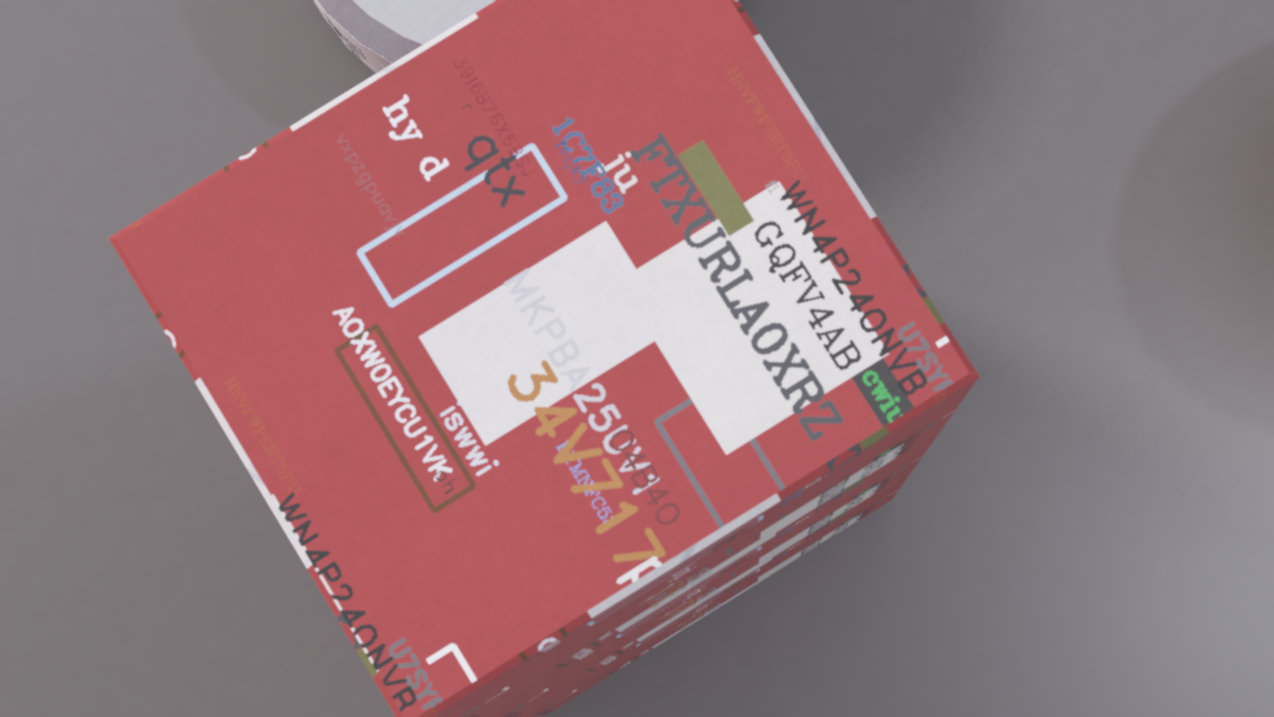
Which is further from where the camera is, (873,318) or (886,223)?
(886,223)

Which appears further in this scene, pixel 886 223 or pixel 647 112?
pixel 886 223

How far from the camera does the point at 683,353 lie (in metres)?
0.295

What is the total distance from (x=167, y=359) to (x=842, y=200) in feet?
0.719

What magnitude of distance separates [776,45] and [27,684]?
172 millimetres

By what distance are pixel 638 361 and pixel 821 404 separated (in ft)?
0.065

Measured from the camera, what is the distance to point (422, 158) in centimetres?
29.9

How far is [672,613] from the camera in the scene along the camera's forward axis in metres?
0.396

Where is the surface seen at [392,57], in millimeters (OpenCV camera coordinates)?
(-41, -50, 461)

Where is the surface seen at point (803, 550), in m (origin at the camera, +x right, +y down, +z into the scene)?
(0.027, 0.032, 0.457)

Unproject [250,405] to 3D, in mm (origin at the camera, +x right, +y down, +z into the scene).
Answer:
(-41, 5, 296)

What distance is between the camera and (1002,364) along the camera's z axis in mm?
482

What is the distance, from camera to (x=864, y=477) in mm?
351

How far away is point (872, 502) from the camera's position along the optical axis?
0.441m

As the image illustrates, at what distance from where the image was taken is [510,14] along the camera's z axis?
300mm

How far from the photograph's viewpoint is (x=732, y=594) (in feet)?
1.504

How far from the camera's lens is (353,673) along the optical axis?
480 mm

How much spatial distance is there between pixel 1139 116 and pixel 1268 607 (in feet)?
0.289

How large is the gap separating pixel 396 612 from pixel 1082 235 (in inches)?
8.77

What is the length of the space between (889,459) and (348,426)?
0.262 feet
